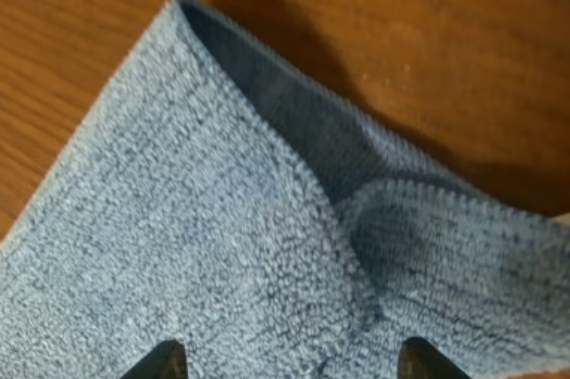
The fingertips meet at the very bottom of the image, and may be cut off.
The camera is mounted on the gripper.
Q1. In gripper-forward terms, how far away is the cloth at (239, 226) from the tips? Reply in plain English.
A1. Only counting the approach direction, the cloth at (239, 226) is forward of the fingertip plane by 49 millimeters.

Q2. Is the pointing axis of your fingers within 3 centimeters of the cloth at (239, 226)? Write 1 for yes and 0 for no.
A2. 1

